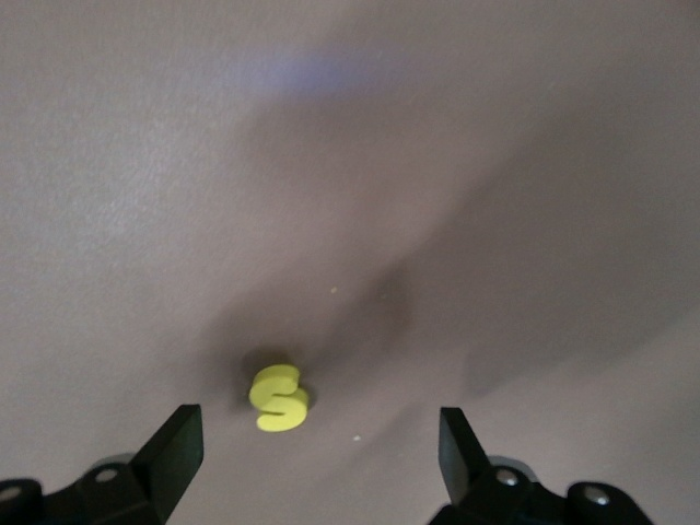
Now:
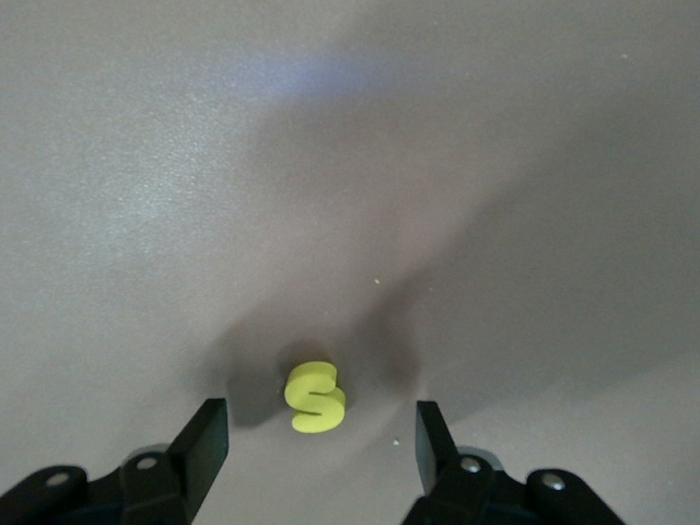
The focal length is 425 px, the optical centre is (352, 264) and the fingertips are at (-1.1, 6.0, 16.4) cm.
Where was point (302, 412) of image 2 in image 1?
[266, 413]
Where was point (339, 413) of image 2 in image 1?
[302, 413]
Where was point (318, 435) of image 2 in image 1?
[283, 433]
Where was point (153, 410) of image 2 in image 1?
[126, 415]
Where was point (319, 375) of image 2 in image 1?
[282, 378]
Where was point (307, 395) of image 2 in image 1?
[271, 397]
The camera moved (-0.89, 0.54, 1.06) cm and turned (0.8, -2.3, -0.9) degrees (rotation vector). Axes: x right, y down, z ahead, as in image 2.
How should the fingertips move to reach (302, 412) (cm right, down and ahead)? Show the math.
Same point in image 1: (266, 413)
Lens distortion: small
Corrected for the turn = (266, 413) rotated by (-0.8, 2.3, 0.9) degrees = (281, 417)
Parallax in x = 281 - 302 = -21 px
Pixels from centre = 281 - 352 = -71 px
Depth = (focal length * move right - pixels from centre * move ahead) / parallax = (425 * (-0.89) - (-71) * 1.06) / (-21) = (-378.25 - (-75.26)) / (-21) = -302.99 / (-21) = 14.4 cm
Right of the camera = (x - centre x) * depth / focal length = (302 - 352) * 14.4 / 425 = -1.7 cm
Down from the camera = (y - centre y) * depth / focal length = (412 - 264) * 14.4 / 425 = 5.0 cm
Offset = (right, down, depth) - fingertips = (-1.7, 5.0, 14.4) - (-1.1, 6.0, 16.4) = (-0.6, -1.0, -2.0) cm
If I closed now, would that point be between the fingertips? maybe
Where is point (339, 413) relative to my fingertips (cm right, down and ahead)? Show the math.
Same point in image 1: (302, 413)
Lens distortion: small
Corrected for the turn = (302, 413) rotated by (-0.8, 2.3, 0.9) degrees = (317, 418)
Parallax in x = 317 - 339 = -22 px
Pixels from centre = 317 - 352 = -35 px
Depth = (focal length * move right - pixels from centre * move ahead) / parallax = (425 * (-0.89) - (-35) * 1.06) / (-22) = (-378.25 - (-37.1)) / (-22) = -341.15 / (-22) = 15.5 cm
Right of the camera = (x - centre x) * depth / focal length = (339 - 352) * 15.5 / 425 = -0.5 cm
Down from the camera = (y - centre y) * depth / focal length = (413 - 264) * 15.5 / 425 = 5.4 cm
Offset = (right, down, depth) - fingertips = (-0.5, 5.4, 15.5) - (-1.1, 6.0, 16.4) = (0.6, -0.6, -0.9) cm
If I closed now, would that point be between the fingertips? yes
